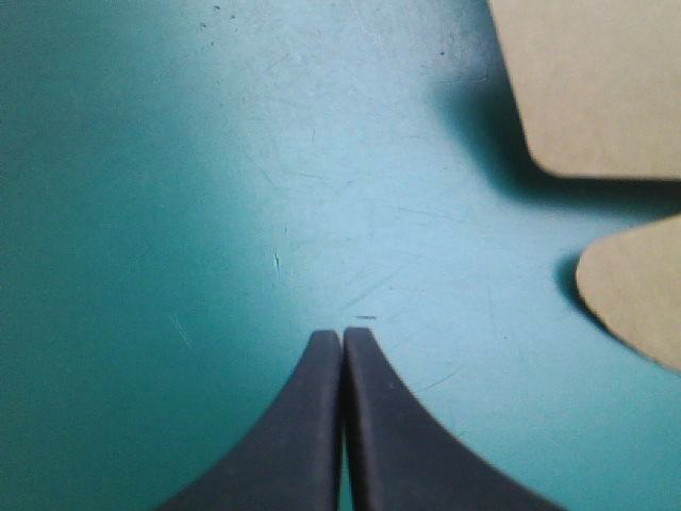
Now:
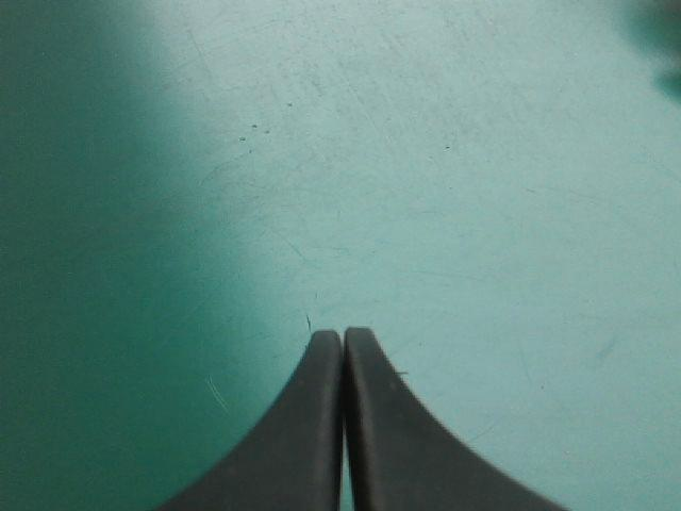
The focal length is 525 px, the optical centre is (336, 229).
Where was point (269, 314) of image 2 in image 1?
[235, 249]
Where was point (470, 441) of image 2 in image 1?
[430, 386]
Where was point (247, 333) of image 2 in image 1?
[211, 270]
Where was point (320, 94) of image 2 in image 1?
out of view
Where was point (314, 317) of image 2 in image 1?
[282, 254]
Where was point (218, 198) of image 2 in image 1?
[175, 104]
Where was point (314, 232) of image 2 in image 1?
[285, 155]
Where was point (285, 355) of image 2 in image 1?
[251, 294]
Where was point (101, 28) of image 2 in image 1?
out of view
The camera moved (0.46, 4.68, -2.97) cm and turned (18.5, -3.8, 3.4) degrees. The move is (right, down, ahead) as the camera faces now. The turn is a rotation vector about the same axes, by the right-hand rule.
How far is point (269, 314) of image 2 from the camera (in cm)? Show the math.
Match in image 1: (235, 249)
Lens distortion: small
With the camera's turn undone = (235, 249) rotated by (-18.5, 3.8, -3.4) degrees = (272, 431)
Parallax in y = 431 - 314 = 117 px
Pixels from centre = 431 - 229 = 202 px
Depth = (focal length · move down - pixels from centre · move ahead) / parallax = (525 · 4.68 - 202 · (-2.97)) / 117 = (2457 - (-599.94)) / 117 = 3056.94 / 117 = 26.1 cm
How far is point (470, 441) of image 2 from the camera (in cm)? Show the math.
Match in image 1: (430, 386)
Lens distortion: small
With the camera's turn undone = (430, 386) rotated by (-18.5, 3.8, -3.4) degrees = (503, 595)
Parallax in y = 595 - 441 = 154 px
Pixels from centre = 595 - 229 = 366 px
Depth = (focal length · move down - pixels from centre · move ahead) / parallax = (525 · 4.68 - 366 · (-2.97)) / 154 = (2457 - (-1087.02)) / 154 = 3544.02 / 154 = 23.0 cm
